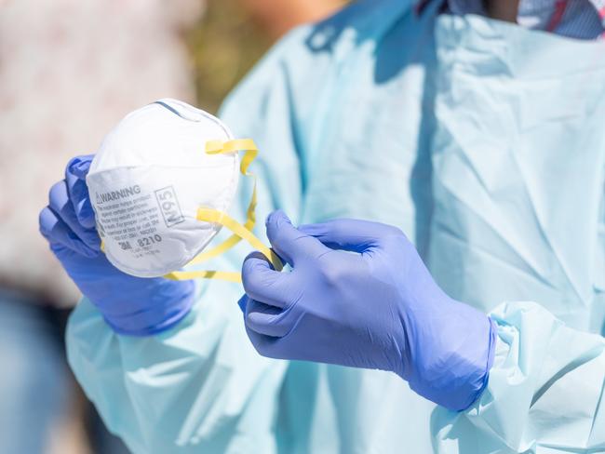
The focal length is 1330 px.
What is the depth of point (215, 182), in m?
0.968
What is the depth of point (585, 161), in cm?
106.8
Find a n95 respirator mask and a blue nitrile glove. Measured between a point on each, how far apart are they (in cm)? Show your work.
N95 respirator mask: pixel (168, 191), depth ~ 95.1 cm
Blue nitrile glove: pixel (365, 308), depth ~ 96.2 cm
Gap across the image ~ 16.5 cm
Depth gap = 96.2 - 95.1 = 1.1 cm
Straight-line distance = sqrt(gap across the image**2 + depth gap**2) = sqrt(16.5**2 + 1.1**2) = 16.5 cm
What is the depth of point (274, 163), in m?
1.216
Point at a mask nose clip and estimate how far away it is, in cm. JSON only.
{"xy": [181, 109], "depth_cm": 98.7}
